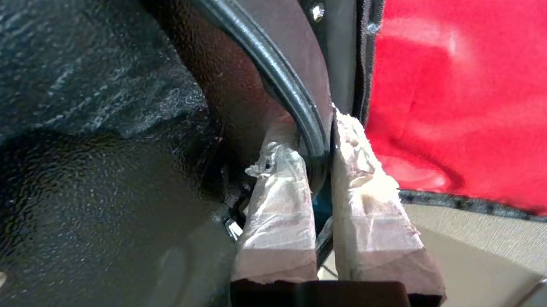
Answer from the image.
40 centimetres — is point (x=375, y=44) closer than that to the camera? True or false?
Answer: True
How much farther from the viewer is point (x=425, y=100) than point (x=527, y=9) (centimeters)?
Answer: 4.2
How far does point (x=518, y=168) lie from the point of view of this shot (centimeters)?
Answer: 20.2
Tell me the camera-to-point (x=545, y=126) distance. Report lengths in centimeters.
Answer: 17.9
